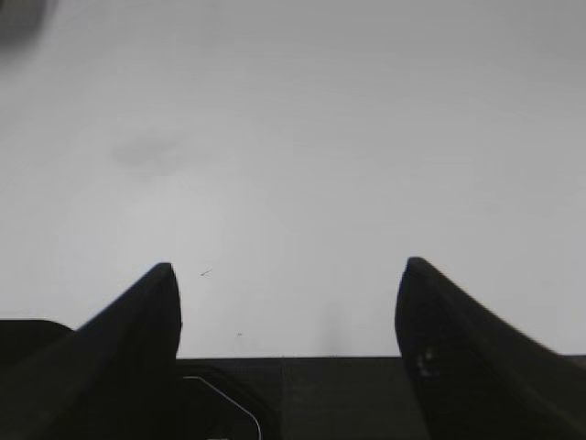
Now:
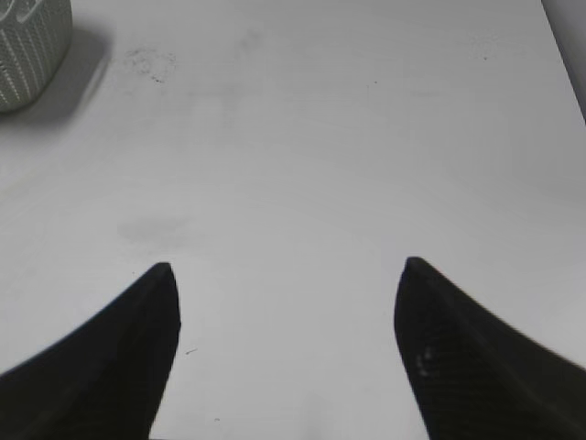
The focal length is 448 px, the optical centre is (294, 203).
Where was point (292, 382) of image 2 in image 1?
[310, 293]
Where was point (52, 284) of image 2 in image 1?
[59, 218]
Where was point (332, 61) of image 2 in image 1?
out of view
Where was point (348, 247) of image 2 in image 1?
[358, 150]
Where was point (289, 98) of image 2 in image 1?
out of view
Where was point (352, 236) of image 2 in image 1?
[362, 138]
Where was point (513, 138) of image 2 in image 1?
[545, 0]
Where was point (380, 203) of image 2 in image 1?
[392, 97]
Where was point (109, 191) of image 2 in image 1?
[97, 112]
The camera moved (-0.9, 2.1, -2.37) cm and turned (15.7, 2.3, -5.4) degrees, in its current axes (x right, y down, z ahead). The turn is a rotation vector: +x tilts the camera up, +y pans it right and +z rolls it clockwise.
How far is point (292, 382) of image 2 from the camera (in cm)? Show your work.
Match in image 1: (310, 293)
Lens distortion: small
With the camera's turn undone = (310, 293) rotated by (-15.7, -2.3, 5.4) degrees = (277, 432)
Parallax in y = 432 - 382 = 50 px
Pixels from centre = 432 - 203 = 229 px
Depth = (focal length * move down - pixels from centre * move ahead) / parallax = (448 * 2.1 - 229 * (-2.37)) / 50 = (940.8 - (-542.73)) / 50 = 1483.53 / 50 = 29.7 cm
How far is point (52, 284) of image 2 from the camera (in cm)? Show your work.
Match in image 1: (59, 218)
Lens distortion: small
With the camera's turn undone = (59, 218) rotated by (-15.7, -2.3, 5.4) degrees = (19, 322)
Parallax in y = 322 - 284 = 38 px
Pixels from centre = 322 - 203 = 119 px
Depth = (focal length * move down - pixels from centre * move ahead) / parallax = (448 * 2.1 - 119 * (-2.37)) / 38 = (940.8 - (-282.03)) / 38 = 1222.83 / 38 = 32.2 cm
